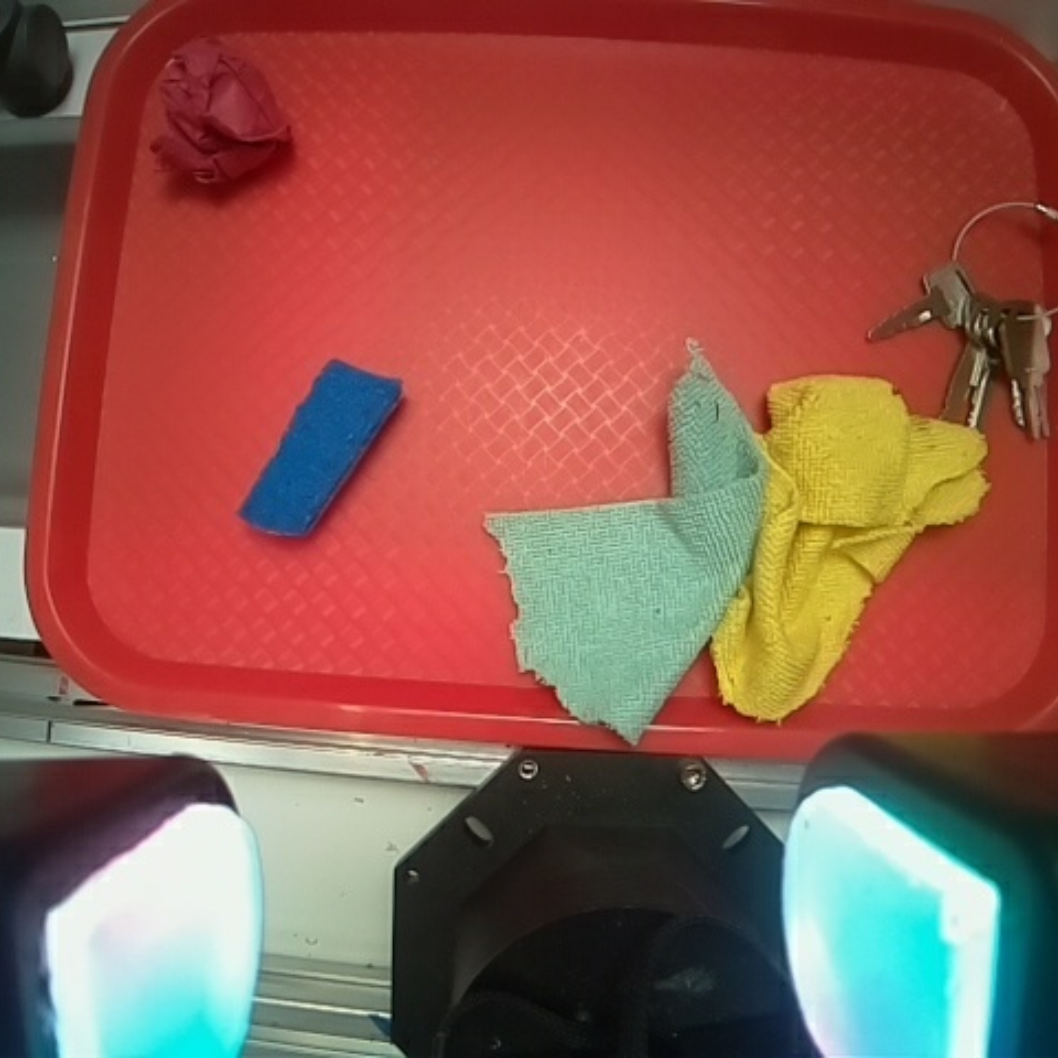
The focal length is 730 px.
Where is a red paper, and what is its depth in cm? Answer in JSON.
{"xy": [219, 113], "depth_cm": 25.1}
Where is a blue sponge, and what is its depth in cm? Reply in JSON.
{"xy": [322, 448], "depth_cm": 25.9}
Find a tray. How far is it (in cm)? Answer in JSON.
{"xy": [554, 133], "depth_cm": 28.5}
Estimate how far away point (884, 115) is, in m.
0.282
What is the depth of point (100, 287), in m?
0.282
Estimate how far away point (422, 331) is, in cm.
28.1
